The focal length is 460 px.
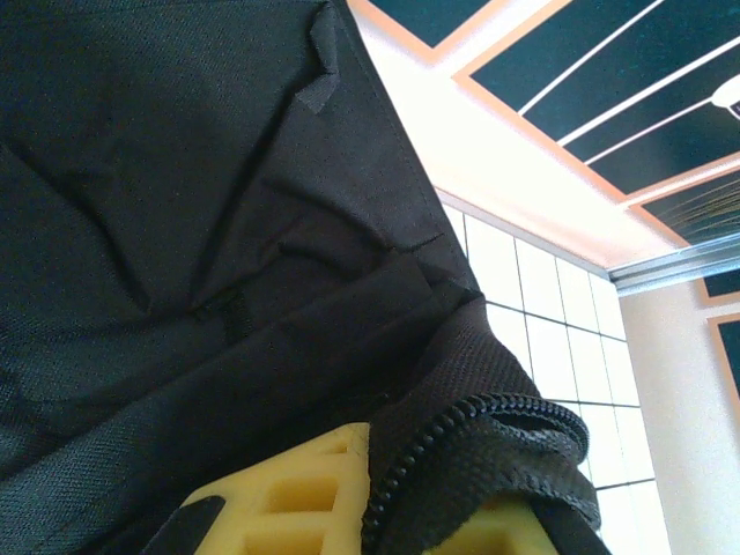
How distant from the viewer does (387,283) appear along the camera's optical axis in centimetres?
22.2

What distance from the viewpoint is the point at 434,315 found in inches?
9.23

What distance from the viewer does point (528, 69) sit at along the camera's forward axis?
36.4 cm

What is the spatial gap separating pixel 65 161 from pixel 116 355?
73 mm

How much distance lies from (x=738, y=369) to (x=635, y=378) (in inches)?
5.31

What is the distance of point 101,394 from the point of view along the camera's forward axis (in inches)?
6.22

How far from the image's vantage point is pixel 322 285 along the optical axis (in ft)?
0.706

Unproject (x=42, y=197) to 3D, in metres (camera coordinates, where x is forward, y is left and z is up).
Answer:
(0.156, 0.112, 0.029)

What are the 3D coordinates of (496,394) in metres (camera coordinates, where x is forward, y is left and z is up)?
(0.074, -0.021, -0.019)

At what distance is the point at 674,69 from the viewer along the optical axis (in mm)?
367

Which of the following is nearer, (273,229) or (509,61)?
(273,229)

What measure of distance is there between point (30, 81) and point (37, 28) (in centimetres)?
2.1

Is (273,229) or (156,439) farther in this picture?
(273,229)

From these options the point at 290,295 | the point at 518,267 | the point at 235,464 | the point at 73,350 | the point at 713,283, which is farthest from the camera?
the point at 713,283

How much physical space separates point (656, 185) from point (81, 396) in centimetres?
60.0

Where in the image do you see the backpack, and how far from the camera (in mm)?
(209, 231), 191 mm

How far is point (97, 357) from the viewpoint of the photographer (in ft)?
0.520

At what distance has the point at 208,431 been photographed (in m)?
0.174
